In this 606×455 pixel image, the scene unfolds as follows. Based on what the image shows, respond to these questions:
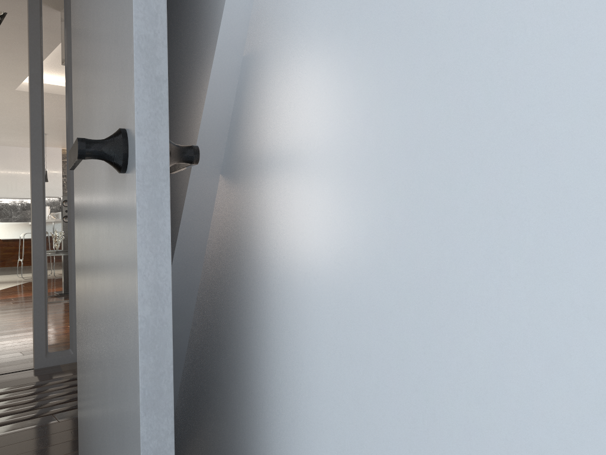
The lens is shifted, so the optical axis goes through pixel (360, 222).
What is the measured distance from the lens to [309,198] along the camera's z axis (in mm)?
634

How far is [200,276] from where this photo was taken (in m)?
1.04

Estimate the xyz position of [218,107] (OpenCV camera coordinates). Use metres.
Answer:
(-0.23, -0.19, 0.85)

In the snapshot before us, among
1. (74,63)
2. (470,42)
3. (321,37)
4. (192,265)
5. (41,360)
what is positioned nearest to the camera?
(470,42)

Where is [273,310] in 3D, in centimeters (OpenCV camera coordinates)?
(-12, 12, 73)

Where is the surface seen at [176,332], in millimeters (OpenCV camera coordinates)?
(-389, 233, 1098)

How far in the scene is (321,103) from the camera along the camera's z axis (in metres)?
0.60

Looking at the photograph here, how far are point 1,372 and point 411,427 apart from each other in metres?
3.55

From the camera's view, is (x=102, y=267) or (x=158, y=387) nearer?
(x=158, y=387)

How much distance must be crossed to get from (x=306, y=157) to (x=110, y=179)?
0.37 meters

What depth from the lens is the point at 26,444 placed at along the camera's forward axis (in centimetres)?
209

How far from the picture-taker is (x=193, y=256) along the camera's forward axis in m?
1.00

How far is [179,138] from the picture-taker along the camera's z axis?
3.09 feet

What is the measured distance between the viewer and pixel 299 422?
0.67m

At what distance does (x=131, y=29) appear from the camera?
650mm

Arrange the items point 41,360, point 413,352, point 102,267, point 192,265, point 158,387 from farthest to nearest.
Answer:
1. point 41,360
2. point 192,265
3. point 102,267
4. point 158,387
5. point 413,352

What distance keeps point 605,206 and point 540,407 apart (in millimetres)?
141

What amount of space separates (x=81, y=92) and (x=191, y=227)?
1.67 ft

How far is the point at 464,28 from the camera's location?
0.40 meters

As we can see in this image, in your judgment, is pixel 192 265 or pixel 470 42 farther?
pixel 192 265

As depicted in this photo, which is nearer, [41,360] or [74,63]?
[74,63]

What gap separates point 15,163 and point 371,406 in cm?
1200

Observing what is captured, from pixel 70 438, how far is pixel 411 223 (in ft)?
7.42
